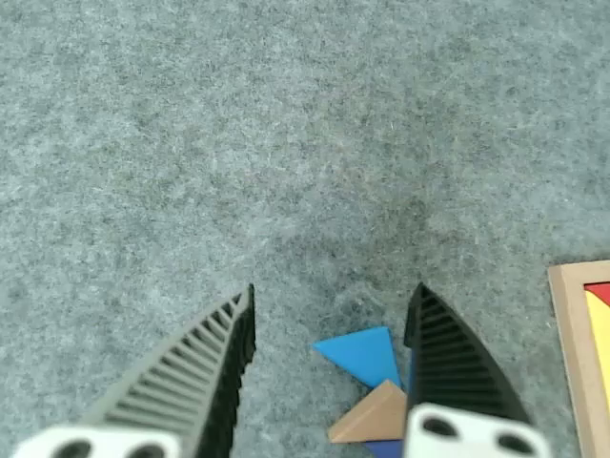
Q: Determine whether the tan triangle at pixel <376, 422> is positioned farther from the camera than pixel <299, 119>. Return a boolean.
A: false
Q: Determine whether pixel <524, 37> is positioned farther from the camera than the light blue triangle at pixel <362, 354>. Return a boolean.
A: true
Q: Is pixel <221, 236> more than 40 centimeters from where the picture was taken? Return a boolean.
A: false
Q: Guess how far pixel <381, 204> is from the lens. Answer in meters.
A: Its depth is about 0.200 meters.
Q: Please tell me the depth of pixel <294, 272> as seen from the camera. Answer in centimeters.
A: About 19.1 centimeters.
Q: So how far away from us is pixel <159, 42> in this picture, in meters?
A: Close to 0.208 meters.
